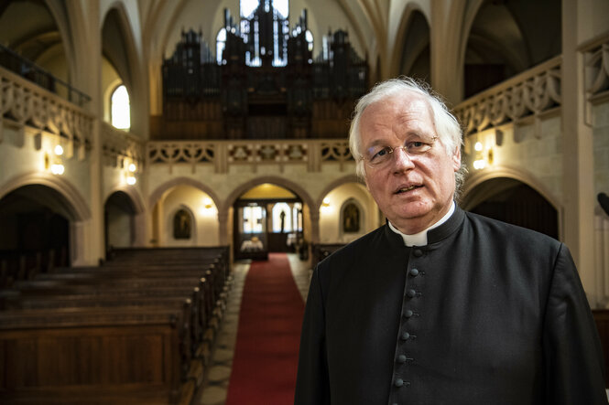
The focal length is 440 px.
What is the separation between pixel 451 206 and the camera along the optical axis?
53.5 inches

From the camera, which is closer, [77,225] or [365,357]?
[365,357]

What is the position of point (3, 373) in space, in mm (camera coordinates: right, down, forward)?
(-3218, 1829, 4723)

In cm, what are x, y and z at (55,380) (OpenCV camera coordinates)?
(-269, 193, 477)

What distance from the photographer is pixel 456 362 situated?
116 centimetres

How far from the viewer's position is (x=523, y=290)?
1154 mm

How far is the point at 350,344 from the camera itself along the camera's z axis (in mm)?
1343

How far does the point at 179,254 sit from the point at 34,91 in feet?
16.0

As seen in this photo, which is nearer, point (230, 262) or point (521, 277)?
point (521, 277)

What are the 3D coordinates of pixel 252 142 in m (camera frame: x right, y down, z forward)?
(-1.72, -1.99, 14.55)

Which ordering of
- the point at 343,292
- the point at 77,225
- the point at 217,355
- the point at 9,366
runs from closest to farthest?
1. the point at 343,292
2. the point at 9,366
3. the point at 217,355
4. the point at 77,225

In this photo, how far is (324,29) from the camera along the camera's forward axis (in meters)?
17.2

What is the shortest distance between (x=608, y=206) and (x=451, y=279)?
5041 mm

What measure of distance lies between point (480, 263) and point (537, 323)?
207 millimetres

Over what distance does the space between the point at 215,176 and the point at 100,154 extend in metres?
4.65

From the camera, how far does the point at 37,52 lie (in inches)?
601

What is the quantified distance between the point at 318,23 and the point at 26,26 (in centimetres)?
987

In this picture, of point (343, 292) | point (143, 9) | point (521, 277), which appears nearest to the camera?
point (521, 277)

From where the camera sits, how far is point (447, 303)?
123cm

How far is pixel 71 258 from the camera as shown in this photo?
31.9 feet

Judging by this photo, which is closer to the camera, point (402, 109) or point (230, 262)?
point (402, 109)

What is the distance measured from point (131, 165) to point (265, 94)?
18.8 feet

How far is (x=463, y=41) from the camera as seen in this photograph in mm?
10016
